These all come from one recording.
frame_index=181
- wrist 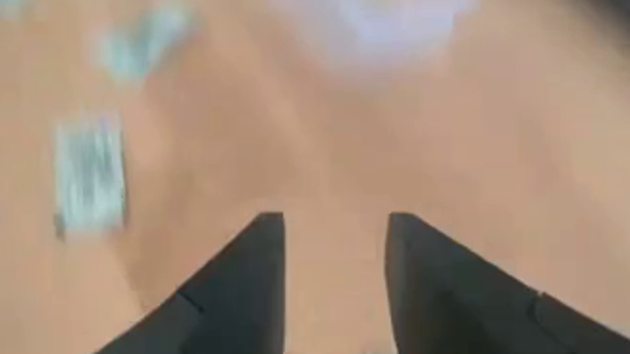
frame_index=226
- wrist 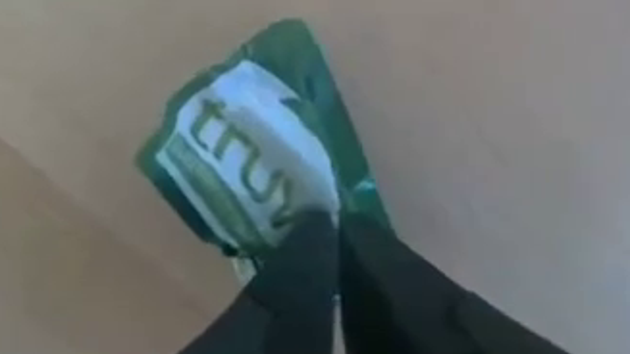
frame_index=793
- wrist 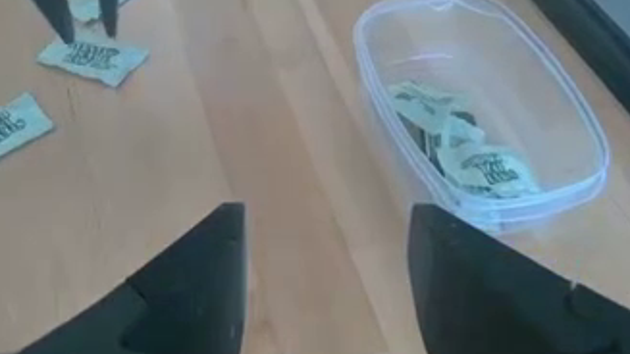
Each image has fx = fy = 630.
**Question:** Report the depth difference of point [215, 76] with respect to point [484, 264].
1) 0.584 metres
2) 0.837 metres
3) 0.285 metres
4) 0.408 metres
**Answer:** 3) 0.285 metres

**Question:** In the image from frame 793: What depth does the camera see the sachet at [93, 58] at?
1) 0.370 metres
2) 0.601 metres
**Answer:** 1) 0.370 metres

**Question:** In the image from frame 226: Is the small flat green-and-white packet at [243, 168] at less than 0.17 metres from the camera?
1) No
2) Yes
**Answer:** 2) Yes

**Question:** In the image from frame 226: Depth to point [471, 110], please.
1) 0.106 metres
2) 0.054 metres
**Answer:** 1) 0.106 metres

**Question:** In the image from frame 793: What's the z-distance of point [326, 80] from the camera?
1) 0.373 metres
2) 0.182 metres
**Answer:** 1) 0.373 metres

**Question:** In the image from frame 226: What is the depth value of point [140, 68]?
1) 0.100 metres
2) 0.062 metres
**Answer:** 1) 0.100 metres

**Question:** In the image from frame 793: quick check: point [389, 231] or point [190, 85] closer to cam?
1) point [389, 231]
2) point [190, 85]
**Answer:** 1) point [389, 231]

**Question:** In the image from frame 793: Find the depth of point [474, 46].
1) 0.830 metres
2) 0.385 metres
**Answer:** 2) 0.385 metres

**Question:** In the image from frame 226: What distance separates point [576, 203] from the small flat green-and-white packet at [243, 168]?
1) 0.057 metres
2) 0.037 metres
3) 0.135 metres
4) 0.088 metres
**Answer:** 1) 0.057 metres

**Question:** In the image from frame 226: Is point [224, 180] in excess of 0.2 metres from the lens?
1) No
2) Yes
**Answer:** 1) No

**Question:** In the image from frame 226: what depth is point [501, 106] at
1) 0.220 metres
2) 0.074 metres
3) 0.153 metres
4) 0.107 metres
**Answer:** 4) 0.107 metres

